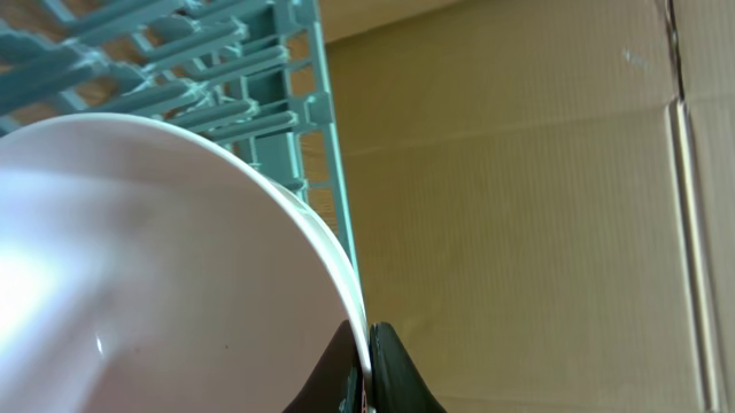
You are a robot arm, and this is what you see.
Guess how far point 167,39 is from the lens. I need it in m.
0.266 m.
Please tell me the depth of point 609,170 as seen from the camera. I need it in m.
0.478 m.
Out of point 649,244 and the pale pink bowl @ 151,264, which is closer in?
The pale pink bowl @ 151,264.
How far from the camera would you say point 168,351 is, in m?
0.137 m.
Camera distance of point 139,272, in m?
0.135 m.
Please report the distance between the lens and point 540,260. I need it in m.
0.510 m.
